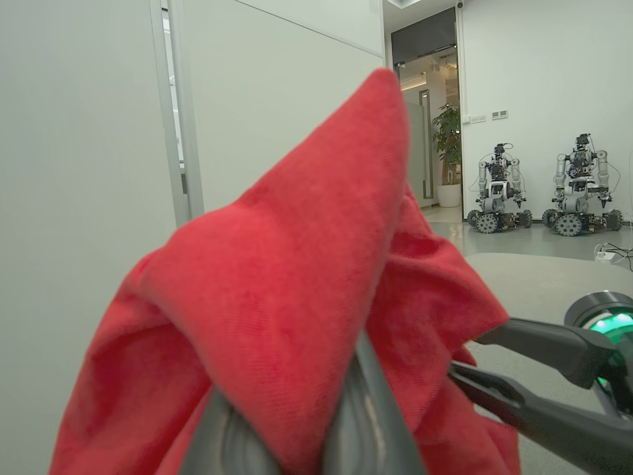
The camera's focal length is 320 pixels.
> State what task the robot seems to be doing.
Handling a cloth with two grippers
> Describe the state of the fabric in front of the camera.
Bunched up and crumpled
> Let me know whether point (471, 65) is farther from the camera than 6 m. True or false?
False.
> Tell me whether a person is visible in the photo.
No, there is no person in view.
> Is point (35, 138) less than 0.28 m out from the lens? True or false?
False.
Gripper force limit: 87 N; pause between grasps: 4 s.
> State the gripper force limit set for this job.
The gripper force limit is 87 N.
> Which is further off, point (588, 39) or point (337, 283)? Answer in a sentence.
Point (588, 39), it's more distant.
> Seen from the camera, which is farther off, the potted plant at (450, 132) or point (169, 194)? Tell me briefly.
Looks like the potted plant at (450, 132).
